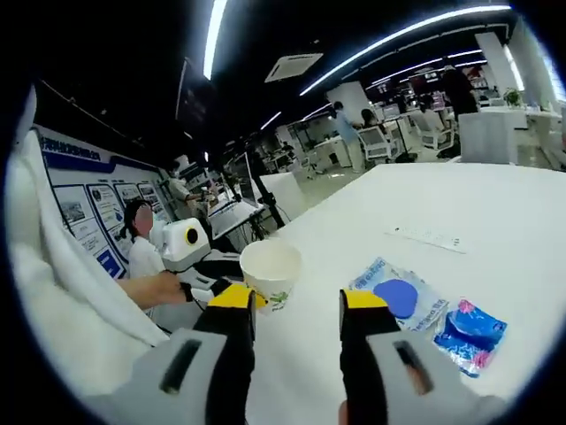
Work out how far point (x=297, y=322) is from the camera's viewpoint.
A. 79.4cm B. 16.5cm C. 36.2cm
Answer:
C.
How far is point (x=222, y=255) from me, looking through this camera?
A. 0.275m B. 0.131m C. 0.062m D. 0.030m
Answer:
A.
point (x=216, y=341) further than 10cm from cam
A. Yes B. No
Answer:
B.
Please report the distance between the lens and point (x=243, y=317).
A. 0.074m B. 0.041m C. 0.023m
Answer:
A.
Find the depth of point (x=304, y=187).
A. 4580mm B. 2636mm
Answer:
A.
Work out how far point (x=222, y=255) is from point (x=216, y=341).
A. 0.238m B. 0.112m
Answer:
A.
